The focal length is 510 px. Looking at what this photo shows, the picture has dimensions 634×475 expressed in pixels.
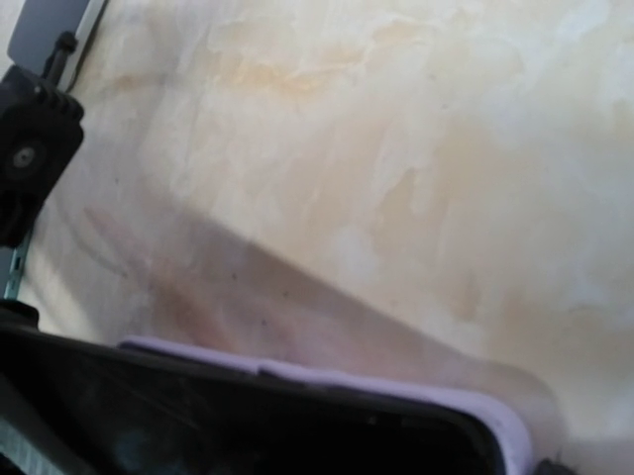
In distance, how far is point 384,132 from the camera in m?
0.13

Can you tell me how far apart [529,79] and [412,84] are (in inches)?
1.21

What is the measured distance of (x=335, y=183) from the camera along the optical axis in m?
0.14

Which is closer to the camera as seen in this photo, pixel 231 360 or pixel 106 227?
pixel 231 360

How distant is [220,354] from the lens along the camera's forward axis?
0.525 feet

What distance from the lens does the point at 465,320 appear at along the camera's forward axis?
0.11 m

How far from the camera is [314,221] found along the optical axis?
142 mm

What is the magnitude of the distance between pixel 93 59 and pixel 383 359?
22.3 cm

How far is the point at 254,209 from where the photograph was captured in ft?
0.52

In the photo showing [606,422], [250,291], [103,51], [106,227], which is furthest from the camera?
[103,51]

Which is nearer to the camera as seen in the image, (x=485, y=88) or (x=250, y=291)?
(x=485, y=88)

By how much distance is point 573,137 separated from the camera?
0.328 feet

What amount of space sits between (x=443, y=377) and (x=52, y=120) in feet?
0.42

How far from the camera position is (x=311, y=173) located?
145mm

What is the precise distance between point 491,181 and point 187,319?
11.2 cm

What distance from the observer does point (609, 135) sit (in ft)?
0.31

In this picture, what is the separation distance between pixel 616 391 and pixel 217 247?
0.404 feet

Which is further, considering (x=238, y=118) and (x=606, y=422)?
(x=238, y=118)

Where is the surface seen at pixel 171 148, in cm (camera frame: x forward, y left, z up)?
(19.0, 5.4, 3.4)

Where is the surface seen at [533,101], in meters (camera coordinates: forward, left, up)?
(0.106, -0.050, 0.031)

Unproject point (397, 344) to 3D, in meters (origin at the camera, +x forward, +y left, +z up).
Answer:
(0.121, -0.021, -0.026)

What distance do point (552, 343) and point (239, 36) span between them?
142 millimetres

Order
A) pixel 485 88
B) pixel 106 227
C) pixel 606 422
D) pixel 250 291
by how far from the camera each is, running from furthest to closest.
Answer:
1. pixel 106 227
2. pixel 250 291
3. pixel 485 88
4. pixel 606 422
